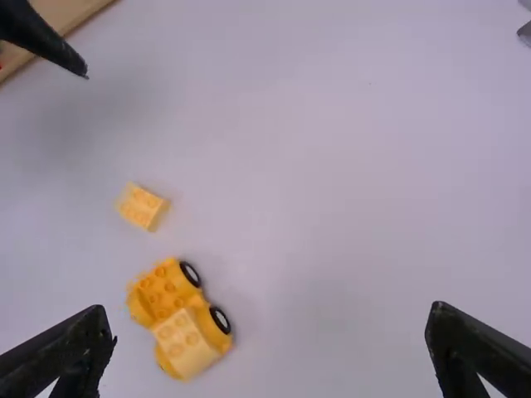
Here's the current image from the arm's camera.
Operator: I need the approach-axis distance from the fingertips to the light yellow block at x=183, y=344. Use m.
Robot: Approx. 0.109 m.
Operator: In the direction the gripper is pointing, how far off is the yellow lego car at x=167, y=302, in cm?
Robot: Approx. 14.4 cm.
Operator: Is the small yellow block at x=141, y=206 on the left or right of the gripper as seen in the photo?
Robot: Left.
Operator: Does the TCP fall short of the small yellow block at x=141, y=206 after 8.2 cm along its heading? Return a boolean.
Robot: True
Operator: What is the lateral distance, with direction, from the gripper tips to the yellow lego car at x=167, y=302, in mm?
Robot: 87 mm to the left.
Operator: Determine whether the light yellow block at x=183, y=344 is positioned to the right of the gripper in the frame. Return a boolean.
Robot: False
